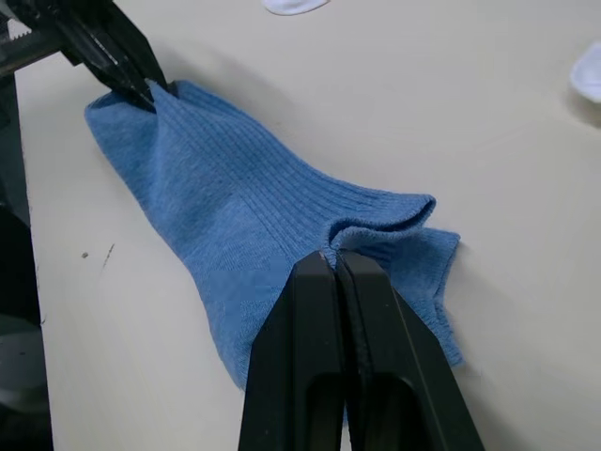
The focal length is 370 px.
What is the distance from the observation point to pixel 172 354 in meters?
0.154

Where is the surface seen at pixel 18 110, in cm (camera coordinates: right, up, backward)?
(-25.5, 10.5, -32.8)

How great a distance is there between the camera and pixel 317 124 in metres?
0.212

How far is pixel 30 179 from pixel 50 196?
35 millimetres

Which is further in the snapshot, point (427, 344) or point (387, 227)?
point (387, 227)

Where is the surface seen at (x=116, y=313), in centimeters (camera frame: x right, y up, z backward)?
(-8.7, -4.1, -17.3)

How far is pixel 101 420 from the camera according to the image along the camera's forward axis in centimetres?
14.6

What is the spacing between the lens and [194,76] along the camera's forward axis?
10.91 inches

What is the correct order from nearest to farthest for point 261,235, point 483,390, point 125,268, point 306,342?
point 306,342
point 483,390
point 261,235
point 125,268

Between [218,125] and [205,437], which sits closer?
[205,437]

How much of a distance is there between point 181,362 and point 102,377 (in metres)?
0.037

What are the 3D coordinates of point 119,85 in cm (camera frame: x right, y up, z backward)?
(-9.7, 7.6, -19.6)

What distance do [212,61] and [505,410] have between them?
285 mm

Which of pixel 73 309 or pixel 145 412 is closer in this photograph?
pixel 145 412

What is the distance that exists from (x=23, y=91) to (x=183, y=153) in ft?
0.922

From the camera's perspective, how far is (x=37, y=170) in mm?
262

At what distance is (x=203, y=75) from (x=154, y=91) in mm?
91

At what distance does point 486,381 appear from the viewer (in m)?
0.120

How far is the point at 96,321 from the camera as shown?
0.174 m

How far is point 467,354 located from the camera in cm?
12.6

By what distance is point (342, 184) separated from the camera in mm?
157

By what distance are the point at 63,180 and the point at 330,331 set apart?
0.251 metres

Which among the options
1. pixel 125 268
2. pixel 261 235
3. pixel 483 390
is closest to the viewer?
pixel 483 390
